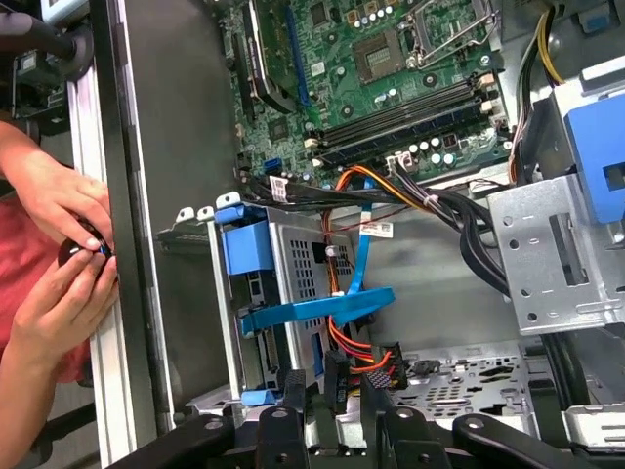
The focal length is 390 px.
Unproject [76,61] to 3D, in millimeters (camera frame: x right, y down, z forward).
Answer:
(-342, -262, 559)

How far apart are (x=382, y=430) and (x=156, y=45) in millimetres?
320

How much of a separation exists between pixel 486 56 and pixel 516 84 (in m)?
0.033

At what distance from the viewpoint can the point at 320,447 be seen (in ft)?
0.623

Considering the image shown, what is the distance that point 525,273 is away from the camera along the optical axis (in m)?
0.161

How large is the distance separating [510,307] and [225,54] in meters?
0.384

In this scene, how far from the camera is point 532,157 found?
24.3 cm

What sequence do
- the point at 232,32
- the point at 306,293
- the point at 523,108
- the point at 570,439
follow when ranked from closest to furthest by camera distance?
the point at 570,439 < the point at 306,293 < the point at 523,108 < the point at 232,32

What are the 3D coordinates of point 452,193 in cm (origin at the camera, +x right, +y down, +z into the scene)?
(9.9, -3.2, 26.8)

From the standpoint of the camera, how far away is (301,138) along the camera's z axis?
1.244 ft

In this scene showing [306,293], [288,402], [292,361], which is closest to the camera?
[288,402]

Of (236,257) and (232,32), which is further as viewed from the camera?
(232,32)

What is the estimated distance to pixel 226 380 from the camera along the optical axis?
306 millimetres

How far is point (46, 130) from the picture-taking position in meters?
1.909

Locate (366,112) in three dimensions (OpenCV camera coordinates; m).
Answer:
(0.051, -0.116, 0.351)

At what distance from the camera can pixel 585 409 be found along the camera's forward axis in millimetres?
148

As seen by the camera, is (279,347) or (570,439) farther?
(279,347)

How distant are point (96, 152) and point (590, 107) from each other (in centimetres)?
57.7

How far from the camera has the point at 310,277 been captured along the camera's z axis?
265 mm

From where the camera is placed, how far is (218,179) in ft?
1.182

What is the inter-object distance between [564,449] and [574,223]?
8.8 centimetres

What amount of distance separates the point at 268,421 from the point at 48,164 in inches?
22.50
